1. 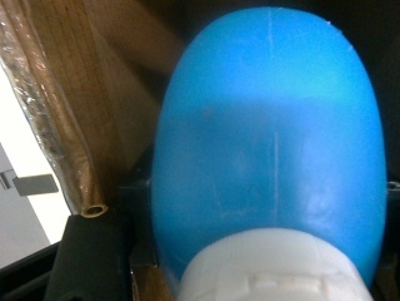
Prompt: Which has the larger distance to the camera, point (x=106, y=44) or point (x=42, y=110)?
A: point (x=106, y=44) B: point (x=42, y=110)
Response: A

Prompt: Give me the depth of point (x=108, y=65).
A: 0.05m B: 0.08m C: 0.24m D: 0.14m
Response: B

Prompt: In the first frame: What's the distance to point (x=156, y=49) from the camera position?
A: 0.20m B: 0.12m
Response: B

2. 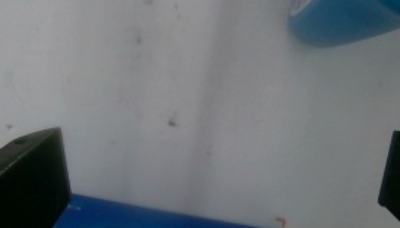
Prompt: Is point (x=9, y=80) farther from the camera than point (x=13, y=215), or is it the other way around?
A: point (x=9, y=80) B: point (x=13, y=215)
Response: A

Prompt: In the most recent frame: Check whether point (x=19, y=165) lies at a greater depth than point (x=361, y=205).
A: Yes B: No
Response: B

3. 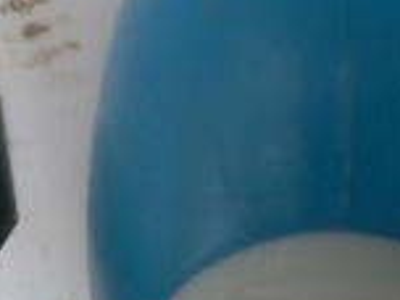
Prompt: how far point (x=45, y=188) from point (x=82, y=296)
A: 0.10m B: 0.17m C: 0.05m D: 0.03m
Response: C

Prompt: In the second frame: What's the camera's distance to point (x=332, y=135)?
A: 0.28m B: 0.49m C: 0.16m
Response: A

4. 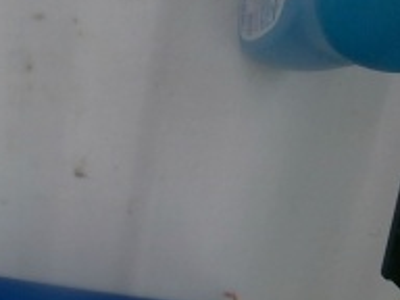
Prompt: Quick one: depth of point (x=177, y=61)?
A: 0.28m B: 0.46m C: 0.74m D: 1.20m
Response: A

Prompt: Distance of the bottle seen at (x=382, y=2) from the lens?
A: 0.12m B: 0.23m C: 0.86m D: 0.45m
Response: A

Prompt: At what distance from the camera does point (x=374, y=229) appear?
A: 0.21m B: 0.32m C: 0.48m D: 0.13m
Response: B

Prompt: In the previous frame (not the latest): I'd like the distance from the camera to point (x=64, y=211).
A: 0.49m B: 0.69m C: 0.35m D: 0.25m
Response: D

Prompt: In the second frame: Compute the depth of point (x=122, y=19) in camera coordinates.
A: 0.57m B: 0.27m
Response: B

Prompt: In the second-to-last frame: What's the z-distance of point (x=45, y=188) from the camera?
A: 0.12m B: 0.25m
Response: B

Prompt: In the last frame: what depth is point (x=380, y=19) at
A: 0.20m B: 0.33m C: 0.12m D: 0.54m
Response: C

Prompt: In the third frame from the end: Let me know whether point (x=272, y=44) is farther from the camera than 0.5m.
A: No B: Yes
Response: A

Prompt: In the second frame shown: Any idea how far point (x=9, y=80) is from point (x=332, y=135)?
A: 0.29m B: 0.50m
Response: A

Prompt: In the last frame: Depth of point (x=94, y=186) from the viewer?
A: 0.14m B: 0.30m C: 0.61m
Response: B

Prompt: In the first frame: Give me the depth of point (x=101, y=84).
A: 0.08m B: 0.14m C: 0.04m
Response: A

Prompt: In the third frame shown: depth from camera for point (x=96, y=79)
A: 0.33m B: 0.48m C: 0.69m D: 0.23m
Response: D

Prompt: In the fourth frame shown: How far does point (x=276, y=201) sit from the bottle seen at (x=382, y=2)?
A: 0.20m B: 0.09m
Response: A

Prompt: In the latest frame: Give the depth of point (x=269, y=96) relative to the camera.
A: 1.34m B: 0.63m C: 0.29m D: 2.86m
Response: C

